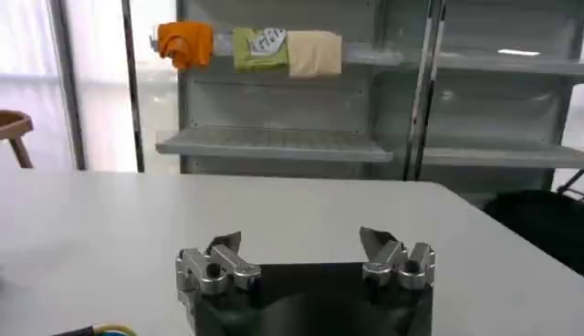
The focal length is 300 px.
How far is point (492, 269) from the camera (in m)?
0.345
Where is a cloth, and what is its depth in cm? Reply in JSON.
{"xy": [185, 37], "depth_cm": 102.6}
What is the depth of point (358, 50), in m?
1.086
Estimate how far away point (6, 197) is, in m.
0.464
